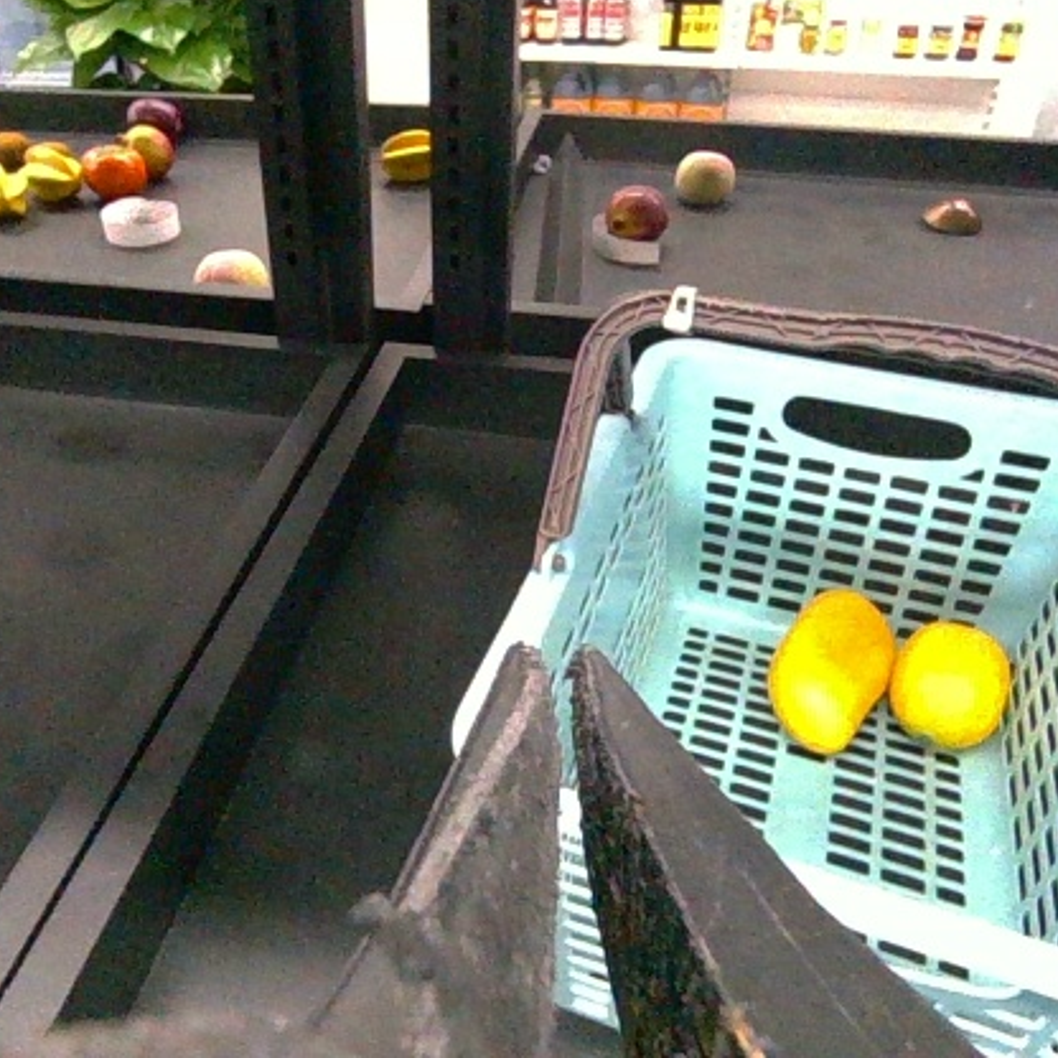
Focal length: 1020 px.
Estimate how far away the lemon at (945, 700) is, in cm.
60.9
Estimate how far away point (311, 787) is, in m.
0.576
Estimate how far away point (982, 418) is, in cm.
58.0
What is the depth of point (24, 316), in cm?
95.9
